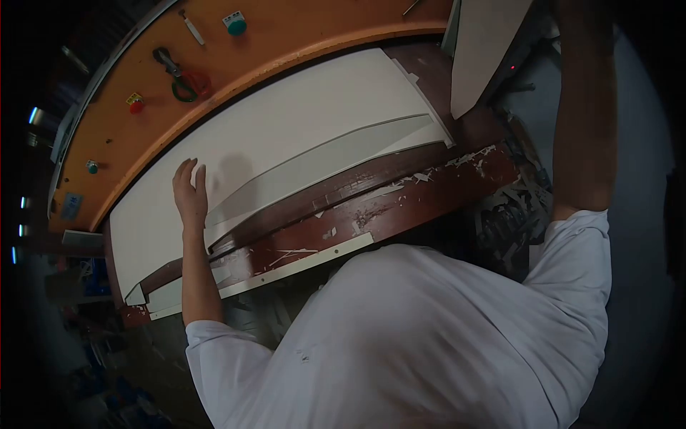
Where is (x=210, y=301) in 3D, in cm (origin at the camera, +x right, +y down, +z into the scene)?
(-24.9, 13.9, 32.4)

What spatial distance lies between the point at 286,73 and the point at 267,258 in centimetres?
46.0

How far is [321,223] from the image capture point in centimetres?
46.2

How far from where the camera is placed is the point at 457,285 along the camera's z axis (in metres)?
0.241

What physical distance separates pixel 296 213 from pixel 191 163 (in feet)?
0.851

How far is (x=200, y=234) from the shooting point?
13.86 inches

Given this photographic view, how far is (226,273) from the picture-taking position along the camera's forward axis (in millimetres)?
477

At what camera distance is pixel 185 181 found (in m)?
0.341

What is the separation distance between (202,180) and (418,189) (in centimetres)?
44.9

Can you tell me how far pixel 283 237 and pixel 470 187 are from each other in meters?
0.438

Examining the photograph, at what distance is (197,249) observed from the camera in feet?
1.093

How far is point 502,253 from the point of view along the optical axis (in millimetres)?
771

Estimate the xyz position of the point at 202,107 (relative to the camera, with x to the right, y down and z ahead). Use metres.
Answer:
(-0.375, -0.303, 0.414)

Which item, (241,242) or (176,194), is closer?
(176,194)

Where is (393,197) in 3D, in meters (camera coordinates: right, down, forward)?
(0.098, -0.058, 0.454)

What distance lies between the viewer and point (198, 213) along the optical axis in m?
0.348

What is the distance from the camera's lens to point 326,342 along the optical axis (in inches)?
9.04

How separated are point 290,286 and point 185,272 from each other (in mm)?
1137

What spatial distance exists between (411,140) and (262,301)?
1.456m
